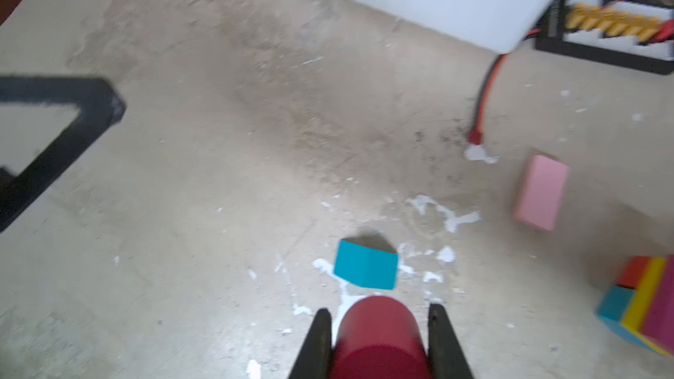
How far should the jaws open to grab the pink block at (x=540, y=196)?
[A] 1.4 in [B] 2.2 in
A
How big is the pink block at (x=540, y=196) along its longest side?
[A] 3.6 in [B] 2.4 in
B
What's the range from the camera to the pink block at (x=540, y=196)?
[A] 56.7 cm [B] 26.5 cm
B
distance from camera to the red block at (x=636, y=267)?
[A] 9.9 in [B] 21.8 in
A
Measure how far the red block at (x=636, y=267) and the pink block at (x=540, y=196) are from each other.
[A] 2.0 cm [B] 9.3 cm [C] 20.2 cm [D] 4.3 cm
B
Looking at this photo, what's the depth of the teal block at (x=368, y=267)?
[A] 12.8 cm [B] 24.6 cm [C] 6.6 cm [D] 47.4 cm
B
